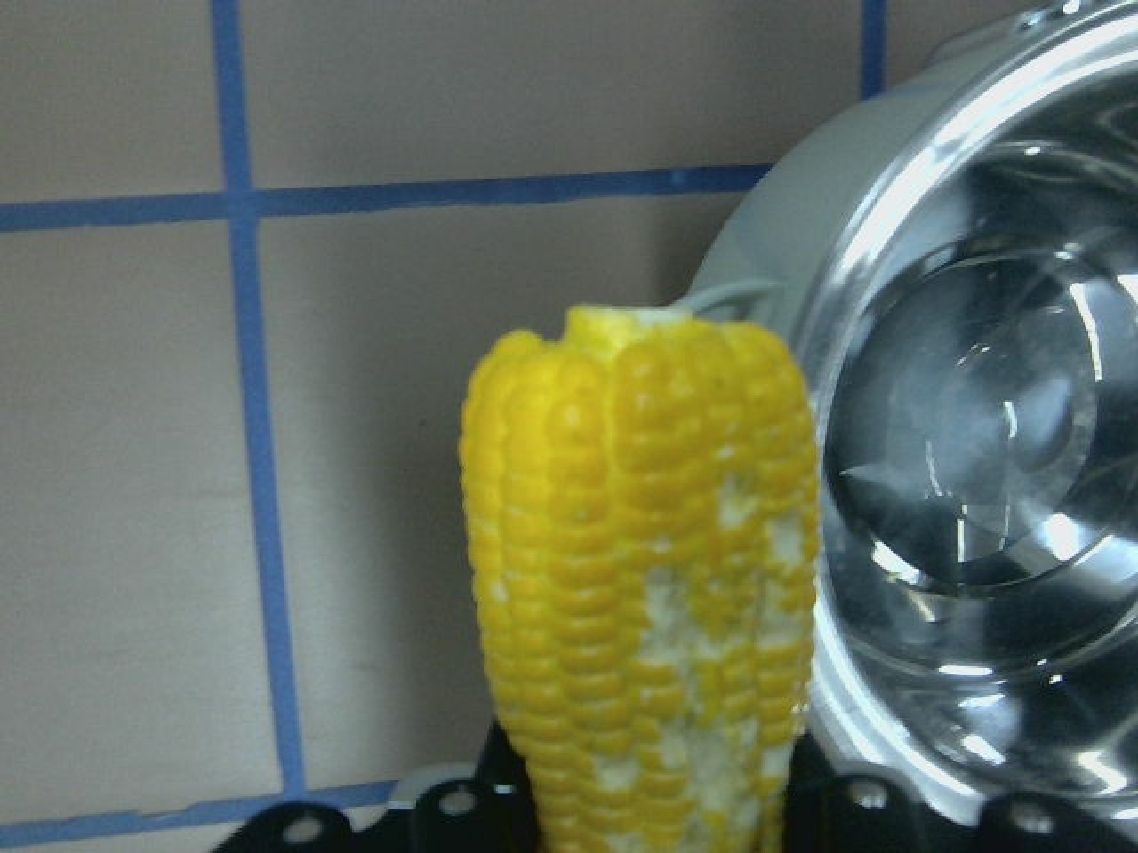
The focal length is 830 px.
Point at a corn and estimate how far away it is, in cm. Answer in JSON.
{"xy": [637, 448], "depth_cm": 10.2}
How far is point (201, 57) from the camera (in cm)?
30.7
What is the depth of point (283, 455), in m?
0.334
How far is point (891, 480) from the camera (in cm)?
32.6
